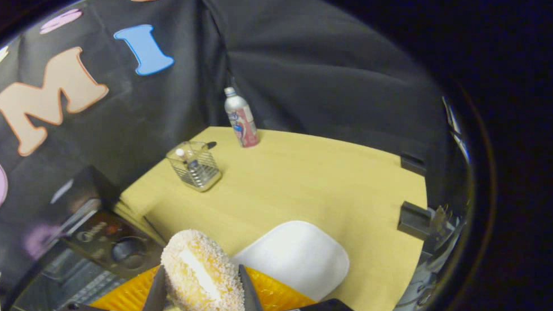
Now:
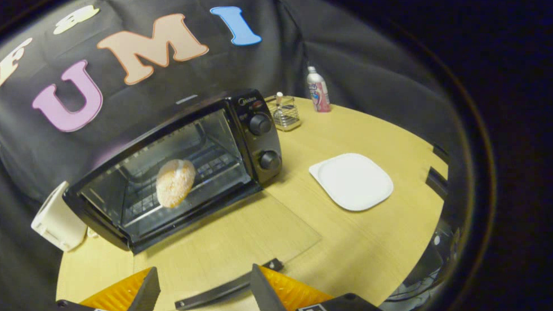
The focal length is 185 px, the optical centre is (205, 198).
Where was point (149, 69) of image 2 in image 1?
[42, 132]
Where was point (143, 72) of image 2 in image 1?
[36, 138]
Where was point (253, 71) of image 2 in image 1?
[166, 105]
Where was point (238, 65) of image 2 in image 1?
[147, 102]
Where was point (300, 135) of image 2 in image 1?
[222, 195]
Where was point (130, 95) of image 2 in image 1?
[31, 167]
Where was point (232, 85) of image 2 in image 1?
[138, 131]
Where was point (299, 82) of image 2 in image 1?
[220, 108]
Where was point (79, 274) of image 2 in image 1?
out of view
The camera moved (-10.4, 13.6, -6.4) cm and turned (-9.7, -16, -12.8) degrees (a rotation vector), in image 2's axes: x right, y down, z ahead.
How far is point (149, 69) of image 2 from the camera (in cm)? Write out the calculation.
Same point in image 1: (42, 132)
Lens distortion: too large to triangulate
Depth by eye ≈ 47.4 cm
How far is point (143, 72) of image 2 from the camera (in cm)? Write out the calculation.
Same point in image 1: (36, 138)
Lens distortion: too large to triangulate
Depth by eye ≈ 47.7 cm
